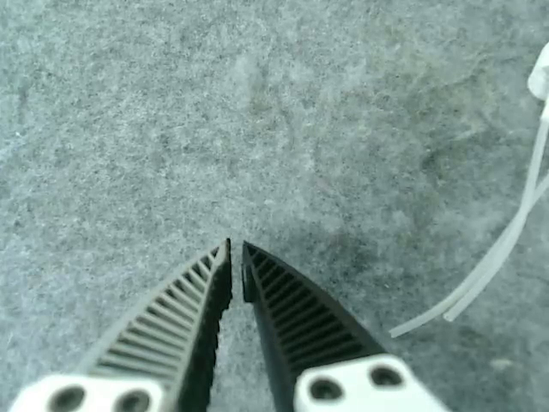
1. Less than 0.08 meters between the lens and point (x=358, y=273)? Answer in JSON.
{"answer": false}
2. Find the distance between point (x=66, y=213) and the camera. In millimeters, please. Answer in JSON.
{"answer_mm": 180}
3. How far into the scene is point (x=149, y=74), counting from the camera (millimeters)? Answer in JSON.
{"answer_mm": 191}
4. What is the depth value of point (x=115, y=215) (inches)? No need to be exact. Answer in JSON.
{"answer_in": 7}
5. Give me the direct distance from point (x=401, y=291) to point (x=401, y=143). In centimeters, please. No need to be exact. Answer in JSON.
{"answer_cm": 6}
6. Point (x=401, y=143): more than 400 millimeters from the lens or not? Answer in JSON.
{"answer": false}
